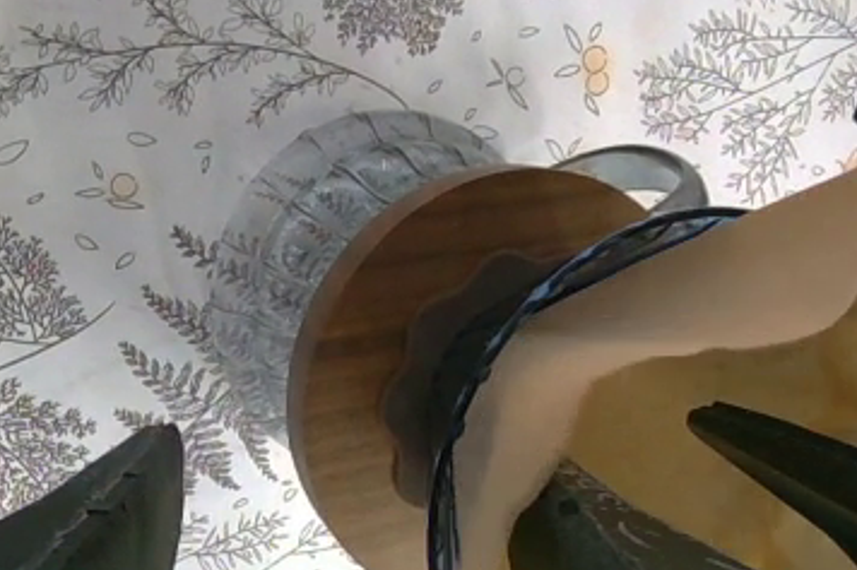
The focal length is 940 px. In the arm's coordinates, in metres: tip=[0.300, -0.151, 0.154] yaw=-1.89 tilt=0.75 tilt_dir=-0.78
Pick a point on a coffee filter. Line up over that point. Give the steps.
Coffee filter: pixel (781, 321)
Spot straight below the gripper: (156, 296)
Offset right in the picture ≈ 0.050 m
Offset up in the picture ≈ 0.025 m (measured parallel to the ground, though from here the point appears below the landing spot)
Picture right, in the arm's axes = (cos(yaw), sin(yaw)) = (cos(-1.89), sin(-1.89)) = (-0.314, -0.949)
Picture up, in the arm's axes = (-sin(yaw), cos(yaw)) = (0.949, -0.314)
Move = offset right · picture right + offset up · picture up = 0.050 · (-0.314, -0.949) + 0.025 · (0.949, -0.314) = (0.008, -0.055) m
Goal = tip + move = (0.300, -0.151) + (0.008, -0.055) = (0.308, -0.206) m
Distance to move = √(0.008² + (-0.055)²) = 0.056 m
Lined up to begin with (within 0.02 m)? 0.056 ≥ 0.02, so no
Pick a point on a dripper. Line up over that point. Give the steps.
Dripper: pixel (359, 345)
Spot straight below the gripper: (156, 296)
Offset right in the picture ≈ 0.020 m
Offset up in the picture ≈ 0.008 m (measured parallel to the ground, though from here the point appears below the landing spot)
Picture right, in the arm's axes = (cos(yaw), sin(yaw)) = (cos(-1.89), sin(-1.89)) = (-0.314, -0.949)
Picture up, in the arm's axes = (-sin(yaw), cos(yaw)) = (0.949, -0.314)
Move = offset right · picture right + offset up · picture up = 0.020 · (-0.314, -0.949) + 0.008 · (0.949, -0.314) = (0.001, -0.021) m
Goal = tip + move = (0.300, -0.151) + (0.001, -0.021) = (0.301, -0.172) m
Distance to move = √(0.001² + (-0.021)²) = 0.021 m
Lined up to begin with (within 0.02 m)? 0.021 ≥ 0.02, so no
